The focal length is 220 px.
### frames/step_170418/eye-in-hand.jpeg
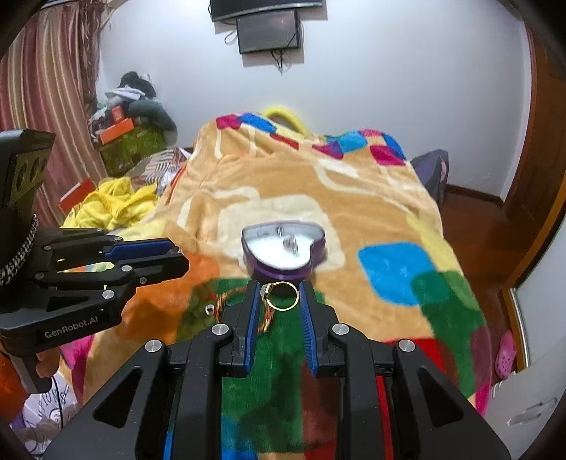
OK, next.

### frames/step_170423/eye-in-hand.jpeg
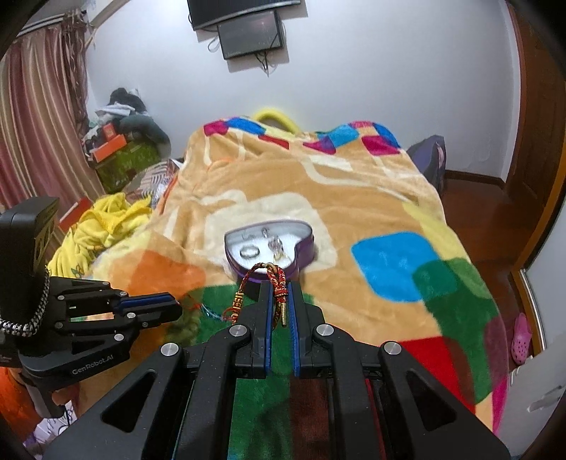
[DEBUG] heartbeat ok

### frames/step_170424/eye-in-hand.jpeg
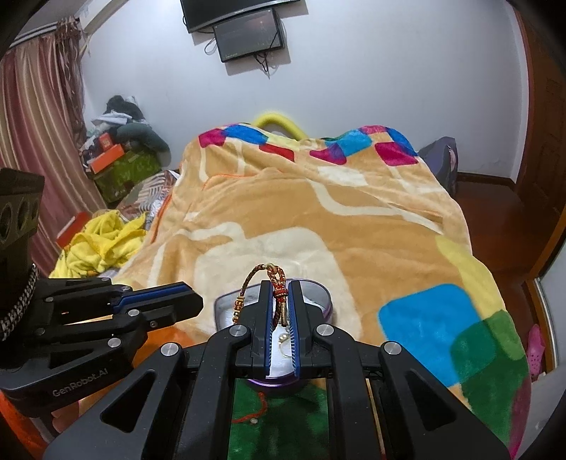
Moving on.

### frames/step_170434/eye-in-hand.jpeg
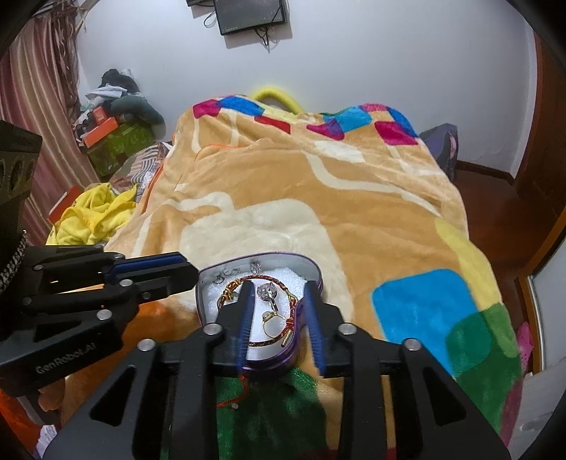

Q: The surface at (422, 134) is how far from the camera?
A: 103.3 centimeters or so.
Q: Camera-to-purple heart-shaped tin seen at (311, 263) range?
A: It's about 16.9 centimeters away.
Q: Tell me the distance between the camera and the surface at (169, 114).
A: 136.0 centimeters, roughly.
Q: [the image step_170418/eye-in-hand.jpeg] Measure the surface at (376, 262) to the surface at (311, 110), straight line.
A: Looks like 134.8 centimeters.
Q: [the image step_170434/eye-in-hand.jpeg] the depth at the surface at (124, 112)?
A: The camera is 111.4 centimeters from the surface at (124, 112).
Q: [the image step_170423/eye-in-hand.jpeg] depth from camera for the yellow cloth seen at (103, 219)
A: It's about 53.7 centimeters away.
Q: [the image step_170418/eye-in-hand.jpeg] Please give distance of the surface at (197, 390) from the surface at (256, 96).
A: About 158.7 centimeters apart.
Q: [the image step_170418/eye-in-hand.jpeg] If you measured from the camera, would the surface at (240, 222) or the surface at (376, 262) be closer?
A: The surface at (376, 262) is the nearer one.
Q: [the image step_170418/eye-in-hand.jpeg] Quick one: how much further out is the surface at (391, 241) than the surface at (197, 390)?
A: About 21.6 centimeters.
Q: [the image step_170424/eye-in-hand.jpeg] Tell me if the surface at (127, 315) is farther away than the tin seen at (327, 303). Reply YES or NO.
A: NO.
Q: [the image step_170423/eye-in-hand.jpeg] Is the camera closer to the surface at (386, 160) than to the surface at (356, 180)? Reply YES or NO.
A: NO.
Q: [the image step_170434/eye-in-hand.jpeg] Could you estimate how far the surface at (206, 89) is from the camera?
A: About 119.3 centimeters.
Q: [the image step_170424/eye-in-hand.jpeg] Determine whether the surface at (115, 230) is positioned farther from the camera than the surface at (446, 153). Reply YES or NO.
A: NO.
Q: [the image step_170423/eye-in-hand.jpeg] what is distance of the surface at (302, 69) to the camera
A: I'd say 107.7 centimeters.
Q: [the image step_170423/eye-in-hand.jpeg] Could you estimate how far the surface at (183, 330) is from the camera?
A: Maybe 18.3 centimeters.
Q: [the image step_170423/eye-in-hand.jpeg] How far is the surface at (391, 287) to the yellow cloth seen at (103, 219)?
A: 75.5 centimeters or so.
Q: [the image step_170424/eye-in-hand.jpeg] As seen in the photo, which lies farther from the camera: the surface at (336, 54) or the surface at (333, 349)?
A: The surface at (336, 54), I'd say.
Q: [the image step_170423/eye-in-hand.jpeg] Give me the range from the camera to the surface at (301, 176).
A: The camera is 36.1 centimeters from the surface at (301, 176).
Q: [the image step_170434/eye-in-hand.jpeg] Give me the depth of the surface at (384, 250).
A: I'd estimate 18.9 centimeters.
